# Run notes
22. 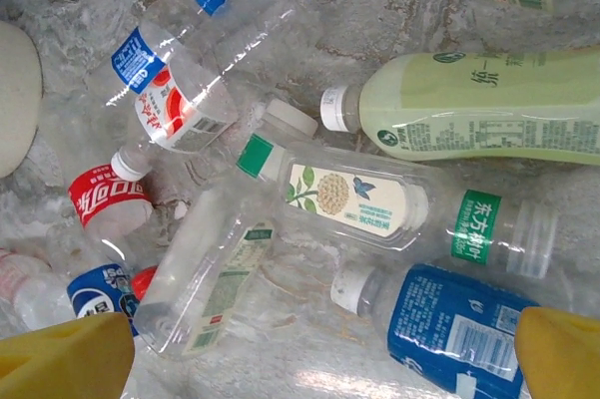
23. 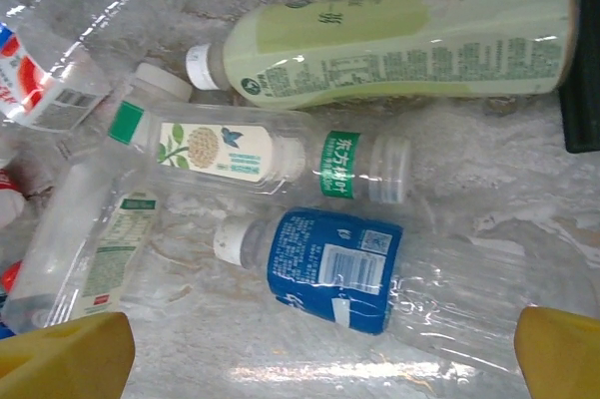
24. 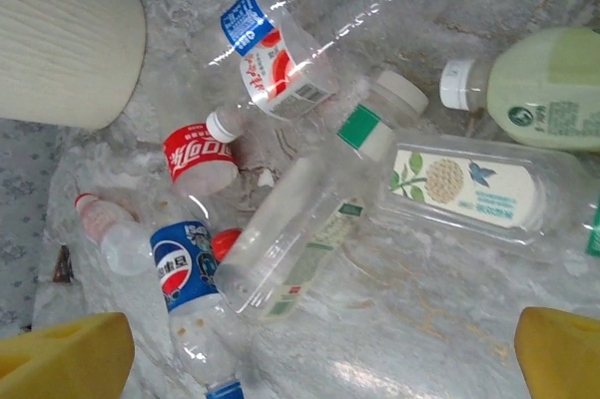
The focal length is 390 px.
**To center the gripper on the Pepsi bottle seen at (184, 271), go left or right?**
left

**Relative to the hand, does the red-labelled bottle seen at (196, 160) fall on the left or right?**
left

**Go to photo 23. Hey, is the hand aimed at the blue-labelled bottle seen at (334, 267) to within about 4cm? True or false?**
false

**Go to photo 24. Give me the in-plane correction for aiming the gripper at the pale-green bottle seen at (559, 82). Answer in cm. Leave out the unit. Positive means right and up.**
(+11.3, +3.7)

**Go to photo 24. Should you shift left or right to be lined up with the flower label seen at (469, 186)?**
right

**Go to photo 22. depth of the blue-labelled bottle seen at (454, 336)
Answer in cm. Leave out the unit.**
19.4

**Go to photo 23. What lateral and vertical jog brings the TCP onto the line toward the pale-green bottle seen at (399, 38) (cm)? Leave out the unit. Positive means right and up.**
(+3.9, +5.4)

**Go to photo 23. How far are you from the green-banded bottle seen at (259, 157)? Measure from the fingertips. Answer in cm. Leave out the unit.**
14.2

